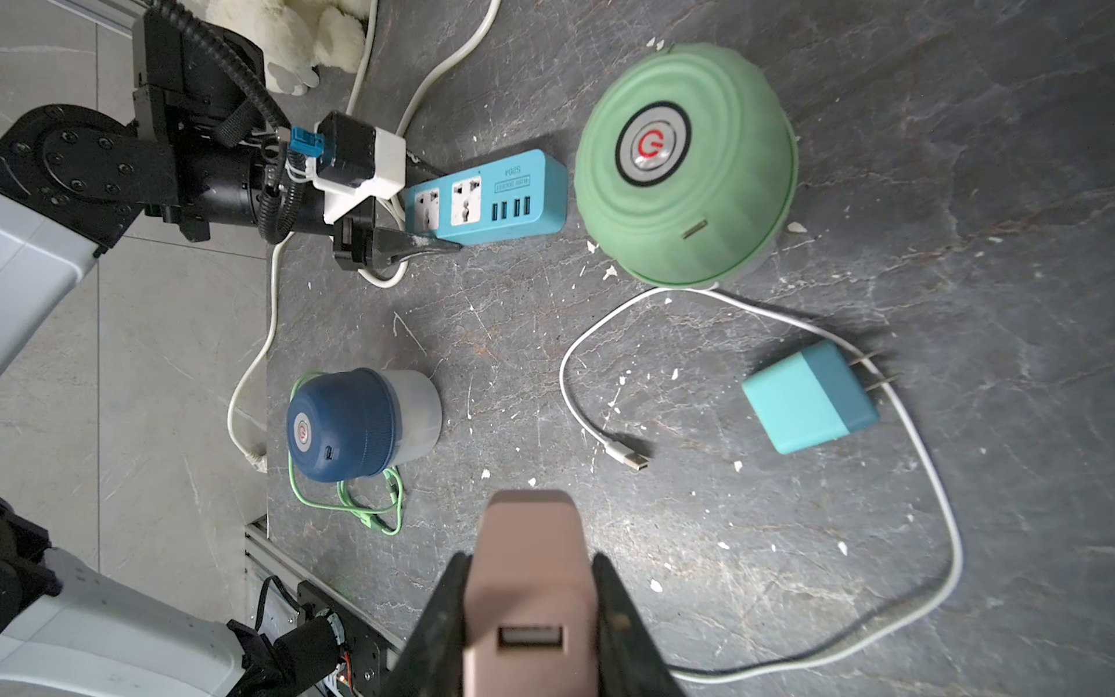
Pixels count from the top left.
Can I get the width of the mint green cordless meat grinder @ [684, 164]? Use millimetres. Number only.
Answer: 92
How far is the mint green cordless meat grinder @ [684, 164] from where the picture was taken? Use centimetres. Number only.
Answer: 14.4
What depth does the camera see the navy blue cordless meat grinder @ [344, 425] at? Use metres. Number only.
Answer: 0.313
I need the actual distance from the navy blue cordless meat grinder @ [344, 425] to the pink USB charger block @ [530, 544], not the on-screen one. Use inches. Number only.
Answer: 11.0
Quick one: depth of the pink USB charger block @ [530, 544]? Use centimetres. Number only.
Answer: 7.9
